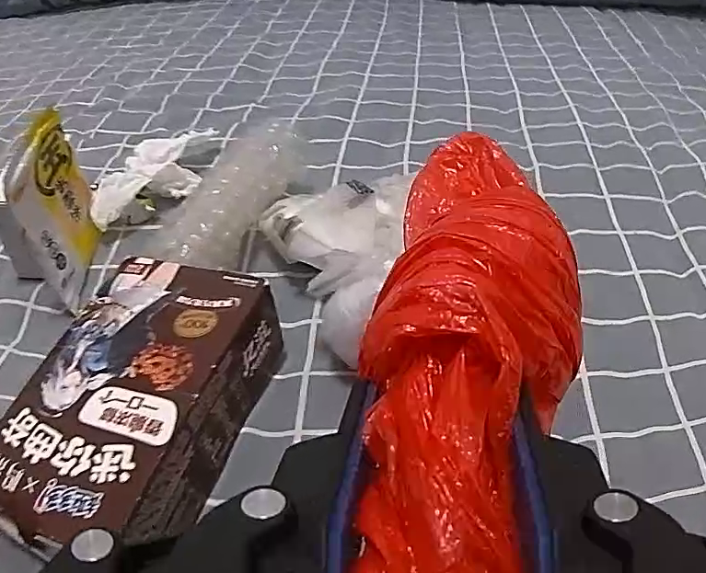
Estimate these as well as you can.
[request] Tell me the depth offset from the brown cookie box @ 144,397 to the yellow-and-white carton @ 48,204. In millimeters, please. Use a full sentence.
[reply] The distance from the camera to the yellow-and-white carton @ 48,204 exceeds that to the brown cookie box @ 144,397 by 94mm.
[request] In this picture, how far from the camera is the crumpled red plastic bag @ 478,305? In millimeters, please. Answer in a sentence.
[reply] The distance from the camera to the crumpled red plastic bag @ 478,305 comes out to 109mm.
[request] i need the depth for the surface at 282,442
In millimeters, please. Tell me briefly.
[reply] Measured from the camera, the surface at 282,442 is 246mm away.
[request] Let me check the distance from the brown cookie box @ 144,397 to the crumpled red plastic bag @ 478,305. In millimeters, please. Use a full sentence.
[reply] Measured in 3D, the distance from the brown cookie box @ 144,397 to the crumpled red plastic bag @ 478,305 is 153mm.
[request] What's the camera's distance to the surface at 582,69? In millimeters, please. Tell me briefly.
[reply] The surface at 582,69 is at a depth of 556mm.
